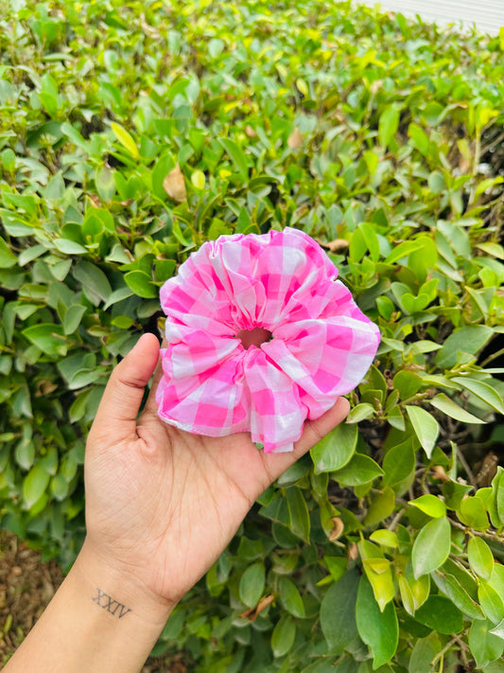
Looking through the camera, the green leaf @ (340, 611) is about 366 millimetres away.
